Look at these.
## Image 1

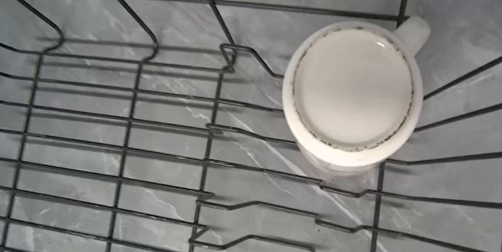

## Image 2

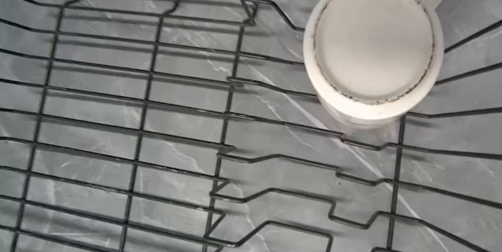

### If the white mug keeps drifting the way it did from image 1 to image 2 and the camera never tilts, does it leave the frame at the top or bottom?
Top.

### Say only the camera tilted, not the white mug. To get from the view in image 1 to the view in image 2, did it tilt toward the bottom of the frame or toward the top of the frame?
Toward the bottom of the frame.

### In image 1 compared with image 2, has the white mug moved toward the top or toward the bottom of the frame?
Toward the bottom.

